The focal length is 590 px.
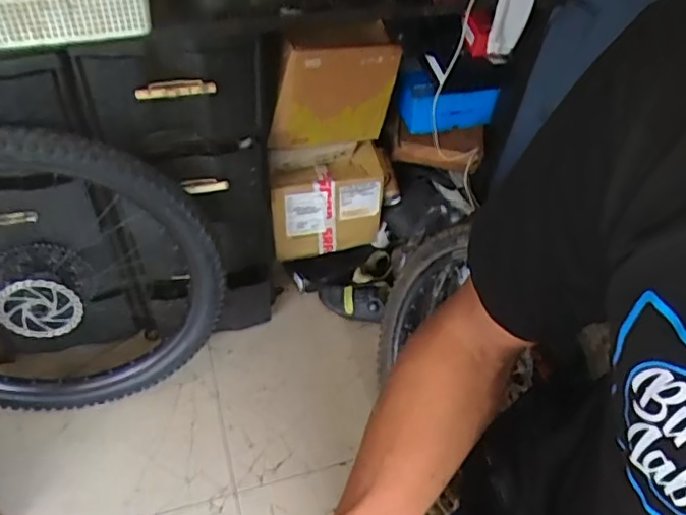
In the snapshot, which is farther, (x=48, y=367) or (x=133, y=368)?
(x=48, y=367)

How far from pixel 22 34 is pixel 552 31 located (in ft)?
3.164

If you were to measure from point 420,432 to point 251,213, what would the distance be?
101.1cm

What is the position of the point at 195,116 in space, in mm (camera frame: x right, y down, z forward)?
(-282, -270, 1131)

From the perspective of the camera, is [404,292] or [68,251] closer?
[68,251]

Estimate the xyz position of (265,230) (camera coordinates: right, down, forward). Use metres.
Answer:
(-0.192, -0.067, 1.456)

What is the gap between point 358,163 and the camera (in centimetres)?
143.9

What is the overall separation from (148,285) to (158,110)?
447mm

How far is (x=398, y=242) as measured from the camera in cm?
157.6

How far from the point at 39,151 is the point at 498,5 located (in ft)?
2.820

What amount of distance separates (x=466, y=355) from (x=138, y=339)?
1.281 meters

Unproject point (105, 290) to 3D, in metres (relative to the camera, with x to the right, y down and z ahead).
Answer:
(-0.533, 0.074, 1.325)

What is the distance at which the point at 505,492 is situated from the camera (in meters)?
0.461

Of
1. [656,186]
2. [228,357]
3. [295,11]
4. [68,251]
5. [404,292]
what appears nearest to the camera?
[656,186]

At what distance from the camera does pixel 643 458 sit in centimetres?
25.0

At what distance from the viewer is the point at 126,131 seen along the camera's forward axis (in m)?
1.131

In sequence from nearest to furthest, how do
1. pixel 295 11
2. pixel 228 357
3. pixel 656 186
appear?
pixel 656 186, pixel 295 11, pixel 228 357

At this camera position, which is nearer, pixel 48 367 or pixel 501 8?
pixel 501 8

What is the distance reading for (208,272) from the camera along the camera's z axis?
4.348ft

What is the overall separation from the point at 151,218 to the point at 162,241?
0.079 meters

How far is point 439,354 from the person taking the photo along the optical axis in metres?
0.424

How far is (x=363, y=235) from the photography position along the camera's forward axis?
1553mm

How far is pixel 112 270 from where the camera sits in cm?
126.6
